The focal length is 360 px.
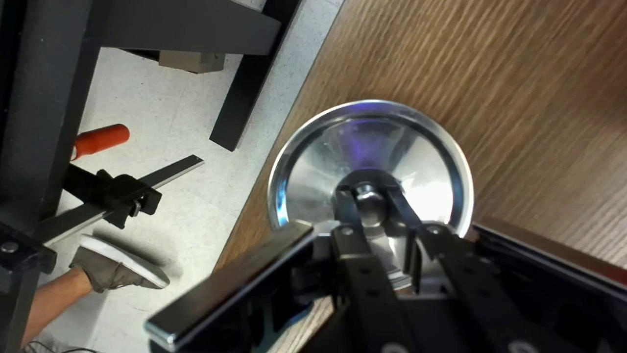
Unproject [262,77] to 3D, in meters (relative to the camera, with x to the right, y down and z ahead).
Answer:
(-0.132, -0.257, 0.920)

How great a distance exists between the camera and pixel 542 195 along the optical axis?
0.604ft

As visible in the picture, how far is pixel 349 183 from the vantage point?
0.576ft

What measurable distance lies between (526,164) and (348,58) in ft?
0.342

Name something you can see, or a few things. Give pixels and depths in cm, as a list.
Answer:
- lid (367, 141): 17.6 cm

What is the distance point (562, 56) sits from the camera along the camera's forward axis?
16.4cm

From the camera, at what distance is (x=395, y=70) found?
178 mm

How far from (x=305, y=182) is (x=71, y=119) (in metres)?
0.151

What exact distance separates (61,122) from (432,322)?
0.753ft

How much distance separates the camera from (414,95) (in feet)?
0.589

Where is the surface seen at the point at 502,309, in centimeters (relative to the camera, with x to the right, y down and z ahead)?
(4.1, 2.9, 7.9)

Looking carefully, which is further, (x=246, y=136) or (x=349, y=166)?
(x=246, y=136)

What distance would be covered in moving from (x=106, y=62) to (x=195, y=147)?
13.39 inches

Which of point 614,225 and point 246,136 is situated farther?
point 246,136

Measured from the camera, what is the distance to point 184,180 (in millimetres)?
1086

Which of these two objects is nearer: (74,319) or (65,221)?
(65,221)

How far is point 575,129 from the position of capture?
172 mm

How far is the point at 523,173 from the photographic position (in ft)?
0.599
